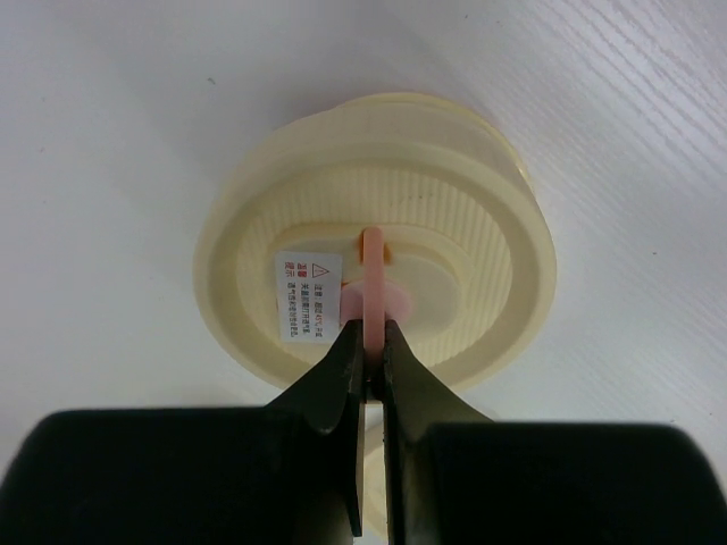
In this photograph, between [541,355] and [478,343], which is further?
[541,355]

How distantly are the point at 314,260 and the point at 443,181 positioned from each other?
4.6cm

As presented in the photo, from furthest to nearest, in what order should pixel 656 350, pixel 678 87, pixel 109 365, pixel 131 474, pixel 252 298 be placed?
1. pixel 109 365
2. pixel 656 350
3. pixel 678 87
4. pixel 252 298
5. pixel 131 474

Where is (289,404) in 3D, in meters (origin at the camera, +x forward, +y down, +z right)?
(0.079, 0.024, -0.014)

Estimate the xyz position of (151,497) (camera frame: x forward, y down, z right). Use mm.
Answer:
(31, 16, -15)

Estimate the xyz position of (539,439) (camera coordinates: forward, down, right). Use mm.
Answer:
(32, 12, 12)

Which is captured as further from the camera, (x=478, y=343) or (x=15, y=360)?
(x=15, y=360)

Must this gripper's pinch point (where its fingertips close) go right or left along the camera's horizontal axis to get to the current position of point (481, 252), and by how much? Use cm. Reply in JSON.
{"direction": "right", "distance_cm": 3.4}

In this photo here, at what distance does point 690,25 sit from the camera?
0.180 meters

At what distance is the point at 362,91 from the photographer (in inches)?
8.03

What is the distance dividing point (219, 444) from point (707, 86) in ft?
0.784

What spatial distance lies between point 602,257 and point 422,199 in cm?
14.3

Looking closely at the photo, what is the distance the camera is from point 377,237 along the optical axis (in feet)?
0.431

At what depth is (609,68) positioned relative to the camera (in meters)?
0.189

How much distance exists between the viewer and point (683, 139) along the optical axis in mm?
198

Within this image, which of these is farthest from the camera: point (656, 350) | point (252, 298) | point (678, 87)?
point (656, 350)

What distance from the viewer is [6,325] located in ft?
0.947

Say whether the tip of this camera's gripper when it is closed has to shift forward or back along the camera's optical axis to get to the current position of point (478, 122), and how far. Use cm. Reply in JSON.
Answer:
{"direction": "forward", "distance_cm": 4.9}

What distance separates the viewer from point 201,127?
219mm

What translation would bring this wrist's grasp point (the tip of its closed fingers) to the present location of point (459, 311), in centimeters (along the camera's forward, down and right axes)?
(0.1, -0.6, 3.0)

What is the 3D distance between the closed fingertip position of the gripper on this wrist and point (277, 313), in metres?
0.034

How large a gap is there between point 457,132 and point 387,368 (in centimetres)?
6.8

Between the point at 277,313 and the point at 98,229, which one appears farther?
the point at 98,229

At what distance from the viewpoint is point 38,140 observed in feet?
0.758

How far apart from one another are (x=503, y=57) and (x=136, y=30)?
168 millimetres

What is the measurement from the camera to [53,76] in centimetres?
21.6

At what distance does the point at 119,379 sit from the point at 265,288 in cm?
20.8
